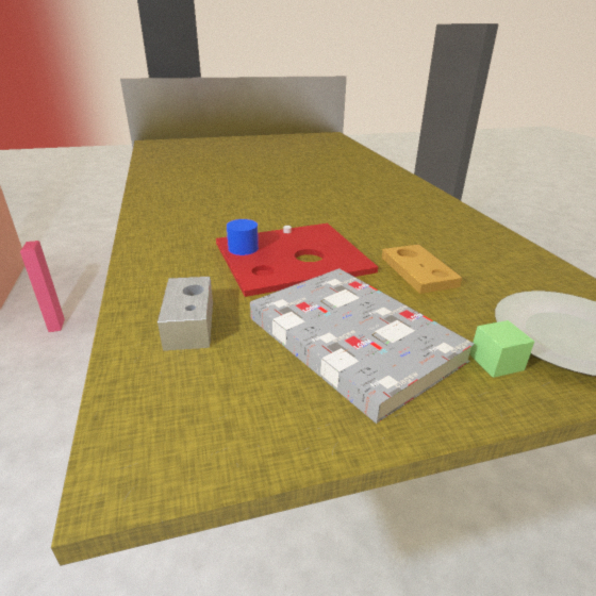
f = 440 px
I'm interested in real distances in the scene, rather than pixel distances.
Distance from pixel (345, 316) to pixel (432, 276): 8 inches
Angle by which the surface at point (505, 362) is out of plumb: 0 degrees
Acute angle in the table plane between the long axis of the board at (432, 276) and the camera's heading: 18 degrees
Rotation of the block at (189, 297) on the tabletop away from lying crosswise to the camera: 83 degrees
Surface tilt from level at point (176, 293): 0 degrees
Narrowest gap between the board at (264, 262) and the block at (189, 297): 2 inches
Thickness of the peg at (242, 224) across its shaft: 2 inches
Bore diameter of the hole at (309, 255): 2 inches
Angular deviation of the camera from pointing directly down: 59 degrees
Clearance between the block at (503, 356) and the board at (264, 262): 9 inches
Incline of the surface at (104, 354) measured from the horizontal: 0 degrees
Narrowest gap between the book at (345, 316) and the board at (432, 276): 3 inches
